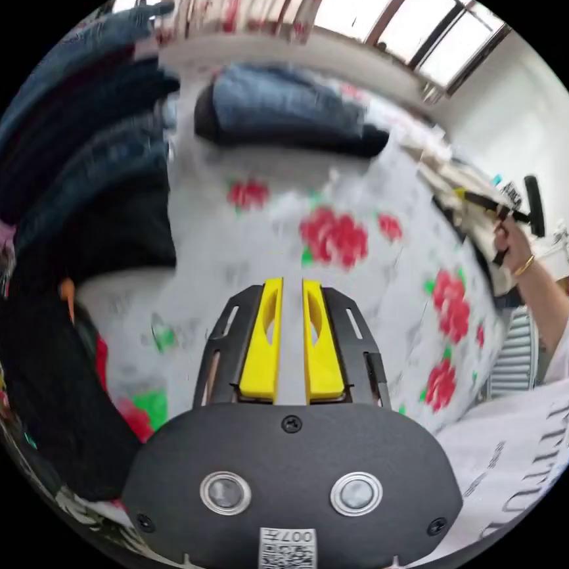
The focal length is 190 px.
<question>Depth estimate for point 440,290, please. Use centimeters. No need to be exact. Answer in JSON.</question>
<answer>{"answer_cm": 34}</answer>
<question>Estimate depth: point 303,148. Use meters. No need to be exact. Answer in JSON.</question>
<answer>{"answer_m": 0.37}</answer>
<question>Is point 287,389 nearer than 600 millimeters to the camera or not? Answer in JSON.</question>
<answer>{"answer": true}</answer>
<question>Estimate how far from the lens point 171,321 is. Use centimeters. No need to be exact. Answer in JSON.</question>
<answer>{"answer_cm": 22}</answer>
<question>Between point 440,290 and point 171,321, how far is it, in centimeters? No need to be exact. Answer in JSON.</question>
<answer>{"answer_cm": 53}</answer>
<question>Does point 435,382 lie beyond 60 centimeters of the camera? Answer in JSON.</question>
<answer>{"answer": false}</answer>
